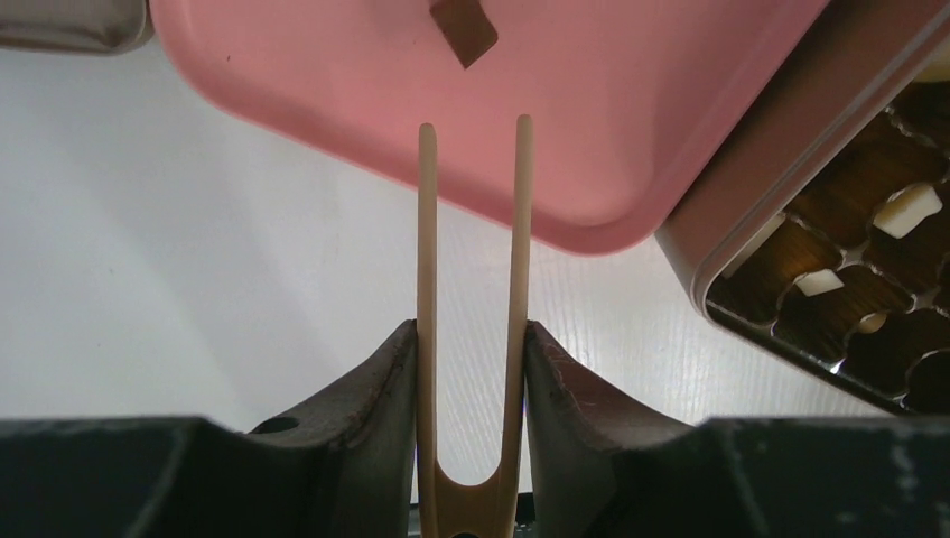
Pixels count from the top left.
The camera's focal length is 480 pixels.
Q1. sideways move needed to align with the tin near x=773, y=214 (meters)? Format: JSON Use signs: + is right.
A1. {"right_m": 0.103}

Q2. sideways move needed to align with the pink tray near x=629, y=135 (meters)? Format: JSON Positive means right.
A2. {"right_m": 0.067}

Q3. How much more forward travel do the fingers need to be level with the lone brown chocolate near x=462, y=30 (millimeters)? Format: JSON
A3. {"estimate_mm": 94}

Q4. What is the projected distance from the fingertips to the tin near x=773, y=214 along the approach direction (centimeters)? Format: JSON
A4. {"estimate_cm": 3.7}

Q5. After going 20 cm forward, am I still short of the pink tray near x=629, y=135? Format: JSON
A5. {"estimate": false}

